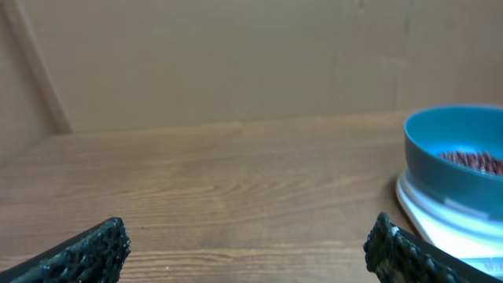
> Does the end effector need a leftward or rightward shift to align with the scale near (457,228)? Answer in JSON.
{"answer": "right"}
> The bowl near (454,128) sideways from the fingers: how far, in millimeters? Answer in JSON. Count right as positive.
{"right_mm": 281}
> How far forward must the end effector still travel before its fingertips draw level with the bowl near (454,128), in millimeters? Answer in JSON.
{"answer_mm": 253}
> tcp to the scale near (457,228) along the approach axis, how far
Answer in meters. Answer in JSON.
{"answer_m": 0.130}
